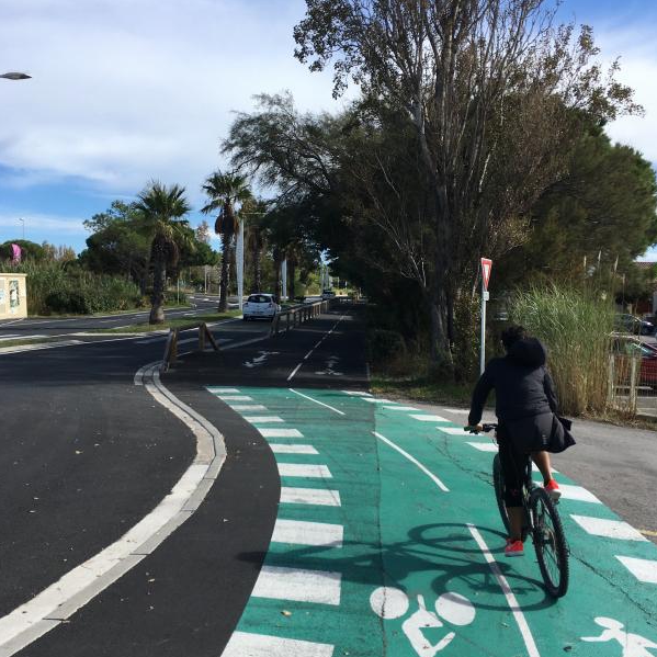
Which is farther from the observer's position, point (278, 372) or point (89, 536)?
point (278, 372)

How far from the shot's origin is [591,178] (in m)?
20.9

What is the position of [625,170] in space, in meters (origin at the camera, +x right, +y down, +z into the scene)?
(9.64, -5.12, 22.01)

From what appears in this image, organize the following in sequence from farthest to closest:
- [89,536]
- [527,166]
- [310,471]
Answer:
[527,166]
[310,471]
[89,536]

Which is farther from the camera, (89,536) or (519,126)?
(519,126)

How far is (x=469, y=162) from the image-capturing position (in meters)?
15.9

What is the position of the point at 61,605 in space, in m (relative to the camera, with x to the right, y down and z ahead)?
(-1.63, 1.70, 4.15)

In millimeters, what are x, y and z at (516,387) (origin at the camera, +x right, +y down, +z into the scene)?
(1304, 412, 4718)

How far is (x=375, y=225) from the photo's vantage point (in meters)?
18.5

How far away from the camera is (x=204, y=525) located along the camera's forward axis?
5660 millimetres

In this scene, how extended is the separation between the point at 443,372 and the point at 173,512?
1073 centimetres

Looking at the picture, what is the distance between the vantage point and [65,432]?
936 cm

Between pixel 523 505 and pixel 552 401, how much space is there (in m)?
0.78

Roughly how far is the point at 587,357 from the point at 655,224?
27802 millimetres

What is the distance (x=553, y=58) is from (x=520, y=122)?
6.23ft

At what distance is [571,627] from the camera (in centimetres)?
407

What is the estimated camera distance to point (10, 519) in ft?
18.7

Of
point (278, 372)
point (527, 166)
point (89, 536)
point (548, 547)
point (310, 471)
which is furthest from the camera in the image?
point (278, 372)

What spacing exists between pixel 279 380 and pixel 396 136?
7.14m

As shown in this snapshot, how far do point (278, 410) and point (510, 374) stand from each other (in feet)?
24.9

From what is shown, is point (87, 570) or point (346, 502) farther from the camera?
point (346, 502)

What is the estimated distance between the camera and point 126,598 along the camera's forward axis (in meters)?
4.28

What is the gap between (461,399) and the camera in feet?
45.8
